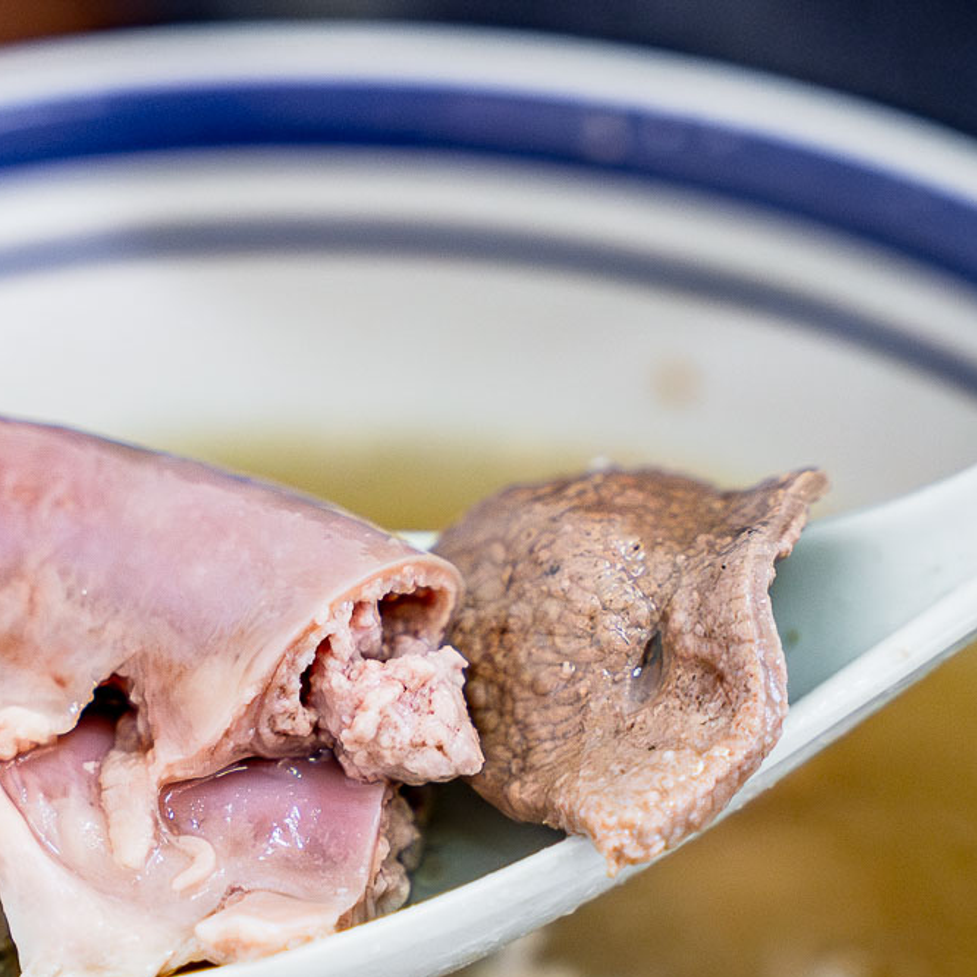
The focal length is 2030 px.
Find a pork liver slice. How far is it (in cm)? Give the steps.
Position in the image: (622, 647)
Edges: (587, 836), (662, 476)
Span in pixels = √((662 − 587)² + (836 − 476)²) = 368 px
Actual span ≈ 2.3 cm
Distance from the camera = focal length × actual span ÷ span in pixels = 2030 × 2.3 ÷ 368 = 12.7 cm
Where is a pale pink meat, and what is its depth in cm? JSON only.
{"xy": [159, 616], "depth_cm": 12.2}
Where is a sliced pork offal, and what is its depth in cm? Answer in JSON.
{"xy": [59, 850], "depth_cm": 12.3}
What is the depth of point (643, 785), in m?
0.115
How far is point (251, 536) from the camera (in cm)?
12.1
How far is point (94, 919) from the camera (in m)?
0.121
